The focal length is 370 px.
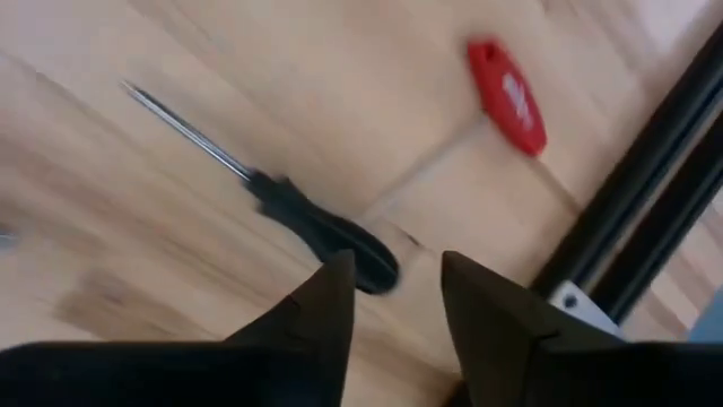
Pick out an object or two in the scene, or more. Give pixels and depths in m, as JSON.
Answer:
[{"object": "black-handled screwdriver", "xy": [325, 231], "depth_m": 0.172}]

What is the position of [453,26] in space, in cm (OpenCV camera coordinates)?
(4.7, -9.5, 19.4)

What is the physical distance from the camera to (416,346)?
22.9cm

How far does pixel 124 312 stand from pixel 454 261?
0.159m

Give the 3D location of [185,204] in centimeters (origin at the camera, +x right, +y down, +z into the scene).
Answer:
(-8.4, 0.0, 16.8)

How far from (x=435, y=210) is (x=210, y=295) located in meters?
0.129

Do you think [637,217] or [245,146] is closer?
[245,146]

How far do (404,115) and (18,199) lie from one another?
17.6cm

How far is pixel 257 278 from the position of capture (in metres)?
0.187

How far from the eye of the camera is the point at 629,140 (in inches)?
10.00

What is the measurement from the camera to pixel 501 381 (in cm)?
6.9

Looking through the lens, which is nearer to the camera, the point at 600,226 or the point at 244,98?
the point at 244,98

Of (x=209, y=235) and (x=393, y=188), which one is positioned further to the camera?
(x=393, y=188)

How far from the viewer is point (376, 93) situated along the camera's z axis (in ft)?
0.615

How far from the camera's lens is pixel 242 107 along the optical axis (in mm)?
168

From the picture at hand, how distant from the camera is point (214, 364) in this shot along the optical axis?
0.034 m

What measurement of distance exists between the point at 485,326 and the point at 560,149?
20.0 cm

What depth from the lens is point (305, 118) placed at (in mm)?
178
